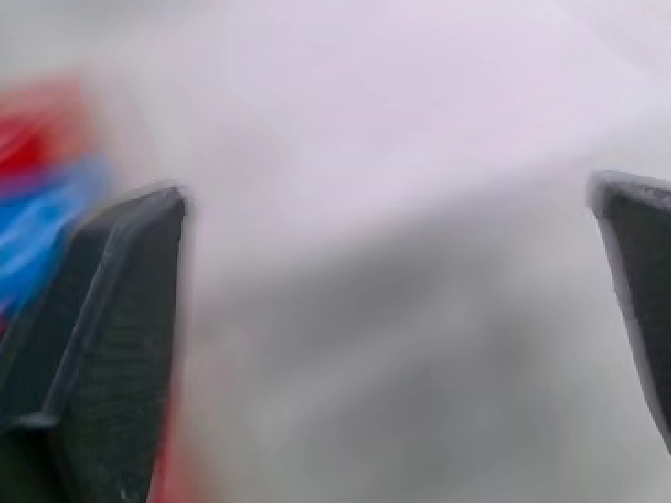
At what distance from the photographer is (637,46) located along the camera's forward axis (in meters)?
0.25

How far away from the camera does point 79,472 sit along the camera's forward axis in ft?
0.20

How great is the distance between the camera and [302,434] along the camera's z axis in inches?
6.42

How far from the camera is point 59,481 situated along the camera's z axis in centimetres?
6.3

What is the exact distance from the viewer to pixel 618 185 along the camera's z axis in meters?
0.10

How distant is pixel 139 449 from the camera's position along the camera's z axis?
0.256 ft

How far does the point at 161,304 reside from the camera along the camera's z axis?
0.09 metres

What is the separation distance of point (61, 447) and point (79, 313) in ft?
0.04

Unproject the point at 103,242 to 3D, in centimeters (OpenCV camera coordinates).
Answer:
(-2.4, -0.1, 7.5)

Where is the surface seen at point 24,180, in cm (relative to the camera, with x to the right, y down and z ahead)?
(-8.3, -1.9, 18.7)

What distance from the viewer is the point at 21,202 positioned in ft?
0.60

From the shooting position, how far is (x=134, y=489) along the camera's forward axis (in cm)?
7.6

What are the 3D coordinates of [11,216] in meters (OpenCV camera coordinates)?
(-0.083, -0.009, 0.180)
